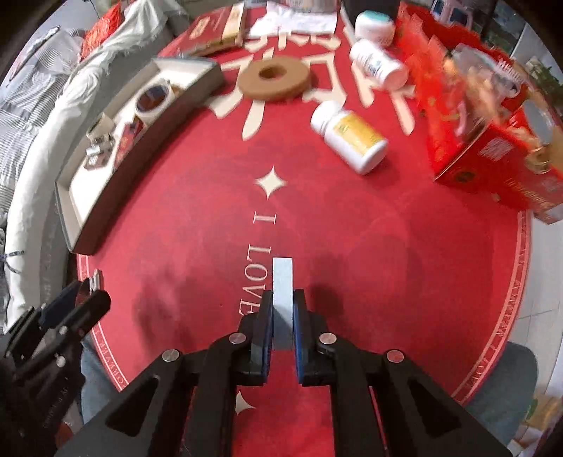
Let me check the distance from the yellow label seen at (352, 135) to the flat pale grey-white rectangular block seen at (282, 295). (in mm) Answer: 123 mm
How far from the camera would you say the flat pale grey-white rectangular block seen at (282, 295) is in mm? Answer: 101 mm
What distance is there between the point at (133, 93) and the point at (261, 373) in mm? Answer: 448 mm
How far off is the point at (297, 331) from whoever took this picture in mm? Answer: 80 mm
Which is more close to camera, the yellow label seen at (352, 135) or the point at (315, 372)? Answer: The point at (315, 372)
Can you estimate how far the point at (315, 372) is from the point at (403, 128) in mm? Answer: 222 mm
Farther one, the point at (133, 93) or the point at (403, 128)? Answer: The point at (133, 93)
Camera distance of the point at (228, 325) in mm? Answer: 160 mm
